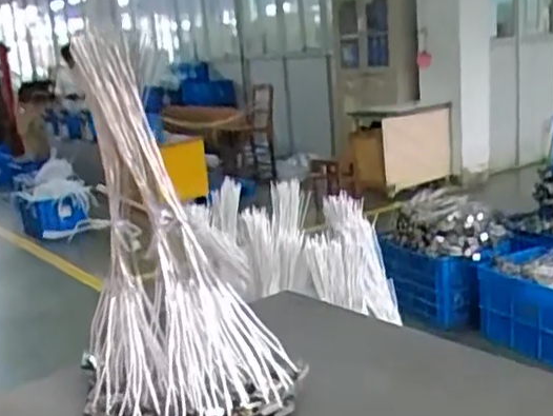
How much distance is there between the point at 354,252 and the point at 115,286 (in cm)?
103.2

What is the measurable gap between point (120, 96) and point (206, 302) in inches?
13.97

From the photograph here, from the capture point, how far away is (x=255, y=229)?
2165 mm

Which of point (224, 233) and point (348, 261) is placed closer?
point (348, 261)

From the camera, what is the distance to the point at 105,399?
3.823 feet

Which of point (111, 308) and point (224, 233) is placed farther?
point (224, 233)

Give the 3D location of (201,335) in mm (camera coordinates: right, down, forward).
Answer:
(-125, 212, 1143)

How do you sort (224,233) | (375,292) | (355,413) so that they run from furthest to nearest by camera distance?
1. (224,233)
2. (375,292)
3. (355,413)

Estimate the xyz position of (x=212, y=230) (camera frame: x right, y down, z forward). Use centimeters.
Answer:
(-22.0, 7.7, 238.8)

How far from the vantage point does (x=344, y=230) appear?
207.0 centimetres

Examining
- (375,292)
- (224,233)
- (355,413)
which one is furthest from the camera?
(224,233)

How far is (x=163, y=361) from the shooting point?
44.81 inches

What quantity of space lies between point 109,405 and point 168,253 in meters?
0.299

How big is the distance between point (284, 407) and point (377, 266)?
91.3cm

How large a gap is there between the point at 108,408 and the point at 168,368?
133mm

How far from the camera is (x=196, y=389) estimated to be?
1124 mm

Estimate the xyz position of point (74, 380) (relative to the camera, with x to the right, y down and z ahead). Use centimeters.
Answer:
(-37.4, 31.9, 127.6)

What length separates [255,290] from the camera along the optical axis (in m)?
2.280

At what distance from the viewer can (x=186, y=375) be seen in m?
1.128

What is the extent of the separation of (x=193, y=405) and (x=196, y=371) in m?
0.058

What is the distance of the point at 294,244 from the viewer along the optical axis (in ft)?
6.304

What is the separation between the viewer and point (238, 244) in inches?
90.50

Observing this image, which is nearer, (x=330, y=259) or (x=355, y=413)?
(x=355, y=413)
